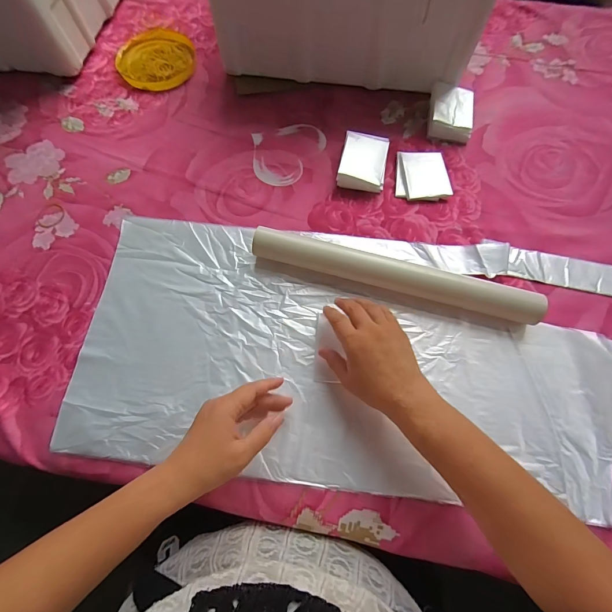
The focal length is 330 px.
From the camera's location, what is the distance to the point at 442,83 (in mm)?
514

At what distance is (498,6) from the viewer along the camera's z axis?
60.7 centimetres

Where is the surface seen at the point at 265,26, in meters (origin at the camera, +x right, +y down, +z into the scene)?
(-0.059, -0.411, 0.479)

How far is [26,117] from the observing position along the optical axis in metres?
0.523

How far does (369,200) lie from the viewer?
0.473 metres

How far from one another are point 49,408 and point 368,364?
0.373m

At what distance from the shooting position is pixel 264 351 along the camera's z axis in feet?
1.320

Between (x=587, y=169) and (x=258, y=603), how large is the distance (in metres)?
0.657

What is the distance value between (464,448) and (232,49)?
0.626 meters

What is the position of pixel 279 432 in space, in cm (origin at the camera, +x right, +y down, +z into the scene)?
(-3.0, 14.3, 36.8)

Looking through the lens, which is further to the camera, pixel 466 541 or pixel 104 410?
pixel 104 410

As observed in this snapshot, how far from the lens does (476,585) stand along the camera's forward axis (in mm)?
371

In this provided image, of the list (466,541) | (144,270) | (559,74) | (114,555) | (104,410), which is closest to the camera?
(114,555)

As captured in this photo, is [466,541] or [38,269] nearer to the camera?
[466,541]

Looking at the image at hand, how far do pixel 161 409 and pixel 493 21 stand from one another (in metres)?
0.851

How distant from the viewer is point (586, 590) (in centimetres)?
21.7

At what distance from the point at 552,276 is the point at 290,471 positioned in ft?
1.345

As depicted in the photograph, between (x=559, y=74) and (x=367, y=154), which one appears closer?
(x=367, y=154)

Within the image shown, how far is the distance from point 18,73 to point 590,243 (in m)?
0.926

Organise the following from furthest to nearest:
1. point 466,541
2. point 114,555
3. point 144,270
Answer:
point 144,270 → point 466,541 → point 114,555

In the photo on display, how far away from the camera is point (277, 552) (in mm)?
323

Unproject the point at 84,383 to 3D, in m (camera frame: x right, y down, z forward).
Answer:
(-0.267, 0.094, 0.391)

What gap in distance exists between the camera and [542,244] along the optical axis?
445 millimetres
